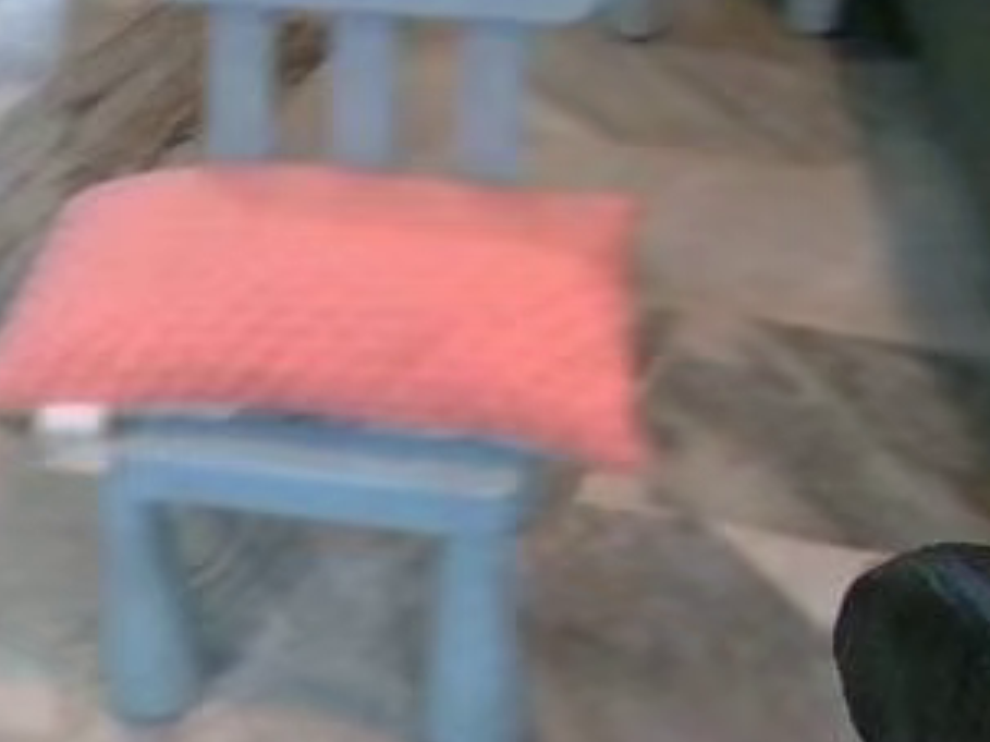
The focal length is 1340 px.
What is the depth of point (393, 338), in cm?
84.2
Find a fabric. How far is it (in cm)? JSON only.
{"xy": [419, 302], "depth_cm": 85.4}
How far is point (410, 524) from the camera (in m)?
0.87
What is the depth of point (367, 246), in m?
0.89
